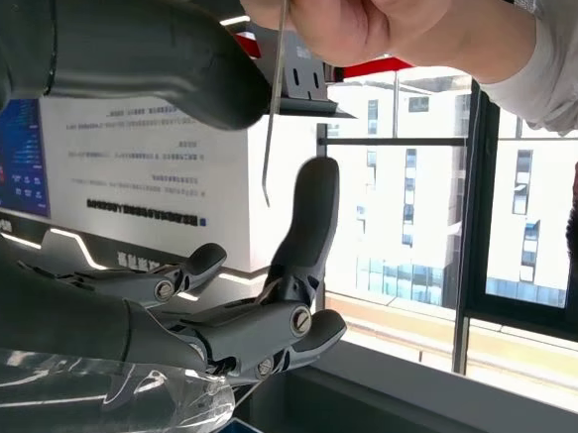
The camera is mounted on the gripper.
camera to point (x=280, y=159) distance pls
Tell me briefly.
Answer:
About 3.56 m.
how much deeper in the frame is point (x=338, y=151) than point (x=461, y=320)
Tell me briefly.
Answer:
Just about 0.66 m.
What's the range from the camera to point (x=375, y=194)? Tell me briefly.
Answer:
About 3.99 m from the camera.
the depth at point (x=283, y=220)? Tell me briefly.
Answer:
The depth is 3.67 m.
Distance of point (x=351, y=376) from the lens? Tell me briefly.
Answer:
About 3.59 m from the camera.
